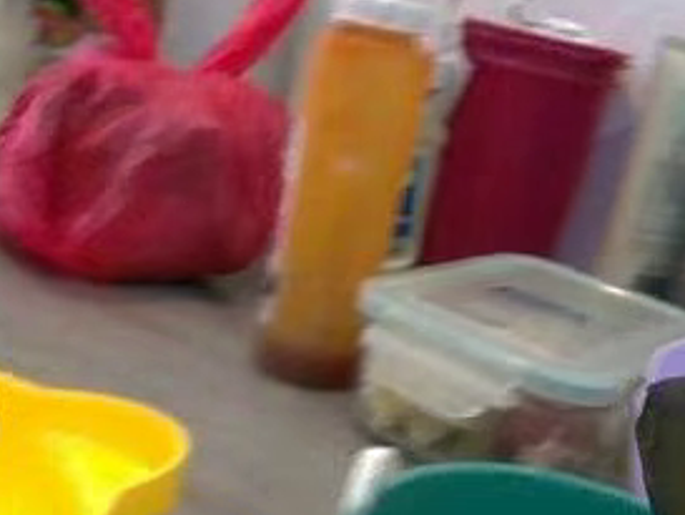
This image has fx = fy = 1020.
Which one's nearer, pixel column 89, row 260 or pixel column 3, row 18?
pixel column 89, row 260
What's the straight distance from pixel column 89, row 337 over to pixel column 89, row 260?
6.4 centimeters
Find the distance between pixel column 151, row 365 and the camera.
44.7 centimeters
How far does pixel column 412, row 383 lie from the point of view of this shot?
37.9 centimeters
closest to cam between pixel column 89, row 337 and pixel column 483, row 511?
pixel column 483, row 511
How far from the camera would you say pixel column 237, row 327 is?
51.3 centimeters
